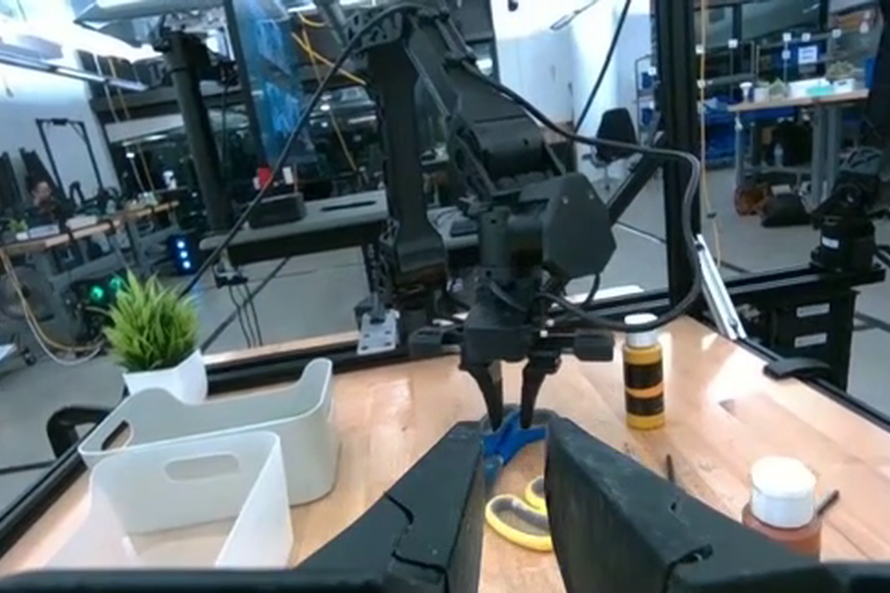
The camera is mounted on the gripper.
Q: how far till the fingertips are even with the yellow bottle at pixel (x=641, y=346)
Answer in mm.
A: 376 mm
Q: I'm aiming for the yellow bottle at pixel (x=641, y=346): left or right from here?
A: right
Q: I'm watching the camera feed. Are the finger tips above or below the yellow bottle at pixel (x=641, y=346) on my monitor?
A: below
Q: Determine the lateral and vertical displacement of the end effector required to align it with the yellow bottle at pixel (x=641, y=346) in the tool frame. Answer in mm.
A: right by 149 mm, down by 126 mm
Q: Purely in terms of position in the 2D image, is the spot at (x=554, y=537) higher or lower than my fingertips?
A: lower
